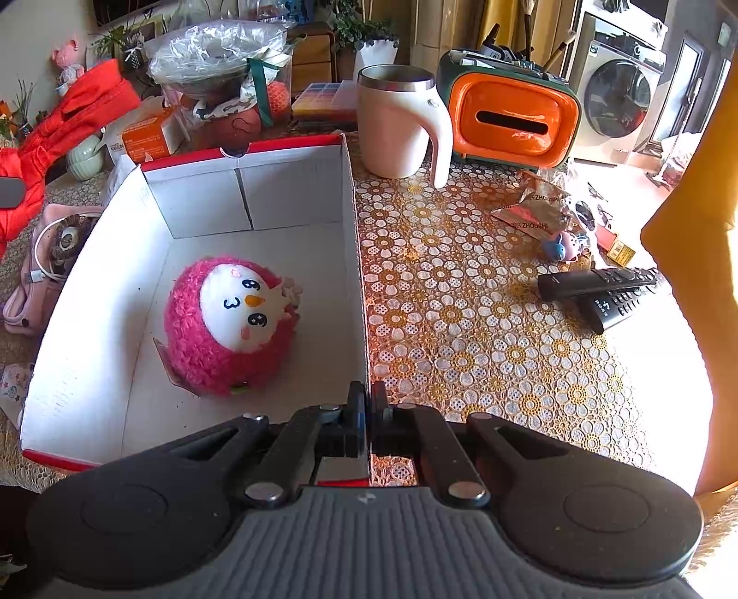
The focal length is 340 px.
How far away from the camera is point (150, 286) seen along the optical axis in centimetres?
26.5

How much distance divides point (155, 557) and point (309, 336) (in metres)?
0.213

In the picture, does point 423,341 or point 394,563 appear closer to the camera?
point 394,563

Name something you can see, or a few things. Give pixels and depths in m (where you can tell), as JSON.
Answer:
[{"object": "cream mug", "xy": [398, 121], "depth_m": 0.297}, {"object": "pink pouch", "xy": [26, 294]}, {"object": "coiled white cable", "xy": [43, 257]}]

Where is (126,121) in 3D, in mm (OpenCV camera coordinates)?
(-378, -290, 335)

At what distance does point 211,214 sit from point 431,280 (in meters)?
0.219

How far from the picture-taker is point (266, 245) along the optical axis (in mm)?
304

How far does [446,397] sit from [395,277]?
106 mm

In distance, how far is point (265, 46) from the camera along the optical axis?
29.0 centimetres

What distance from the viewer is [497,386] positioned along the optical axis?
0.207 meters

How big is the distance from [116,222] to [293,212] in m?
0.165

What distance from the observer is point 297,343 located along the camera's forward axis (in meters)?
0.241

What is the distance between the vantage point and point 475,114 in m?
0.320

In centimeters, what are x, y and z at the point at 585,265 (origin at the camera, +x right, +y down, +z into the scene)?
(18.2, -4.6, 26.0)

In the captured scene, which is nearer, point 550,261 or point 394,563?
point 394,563

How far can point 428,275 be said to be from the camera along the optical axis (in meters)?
0.266

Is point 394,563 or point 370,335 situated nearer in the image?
point 394,563

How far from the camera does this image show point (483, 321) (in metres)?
0.237
